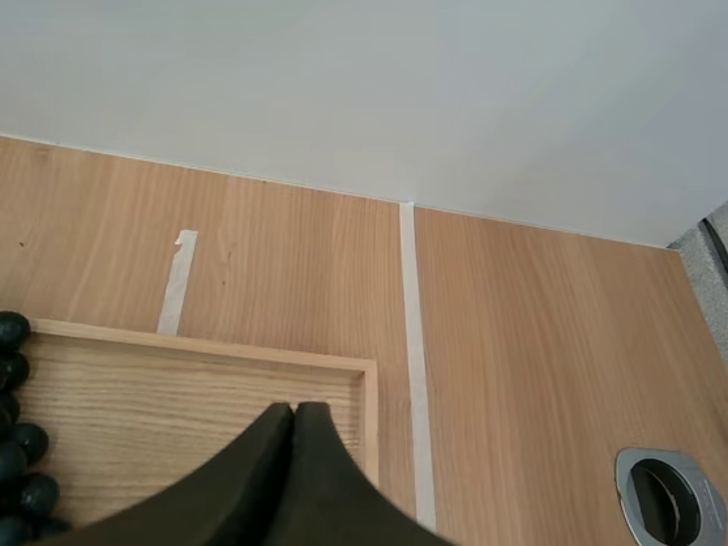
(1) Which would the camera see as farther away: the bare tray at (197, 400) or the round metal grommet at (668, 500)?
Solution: the round metal grommet
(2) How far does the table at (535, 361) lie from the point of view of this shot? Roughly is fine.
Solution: 37 centimeters
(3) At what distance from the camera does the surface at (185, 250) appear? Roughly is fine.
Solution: 35 centimeters
